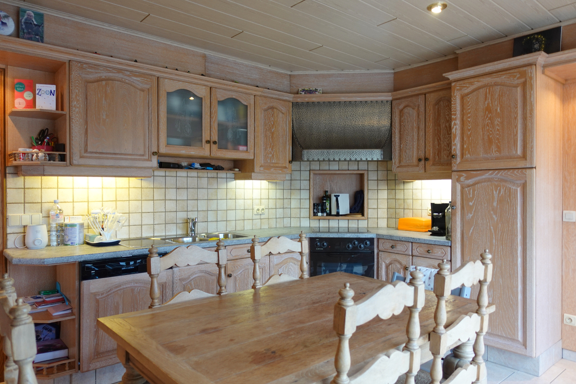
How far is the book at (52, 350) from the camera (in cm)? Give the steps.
Opposite edges: (33, 360), (68, 354)
Actual size ≈ 23.5 cm
Size in the image = √((68 − 33)² + (360 − 354)²) = 36 px
Focal length ≈ 380 px
Depth = focal length × actual size ÷ size in the image = 380 × 23.5 ÷ 36 = 248.1 cm
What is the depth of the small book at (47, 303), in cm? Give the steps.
Opposite edges: (35, 305), (64, 300)
Actual size ≈ 20.8 cm
Size in the image = √((64 − 35)² + (305 − 300)²) = 29 px
Depth = focal length × actual size ÷ size in the image = 380 × 20.8 ÷ 29 = 272.6 cm
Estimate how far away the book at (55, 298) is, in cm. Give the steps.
Opposite edges: (43, 298), (64, 297)
Actual size ≈ 14.6 cm
Size in the image = √((64 − 43)² + (298 − 297)²) = 21 px
Depth = focal length × actual size ÷ size in the image = 380 × 14.6 ÷ 21 = 264.2 cm
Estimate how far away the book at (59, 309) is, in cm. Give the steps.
Opposite edges: (48, 311), (71, 306)
Actual size ≈ 15.8 cm
Size in the image = √((71 − 48)² + (311 − 306)²) = 24 px
Depth = focal length × actual size ÷ size in the image = 380 × 15.8 ÷ 24 = 250.2 cm
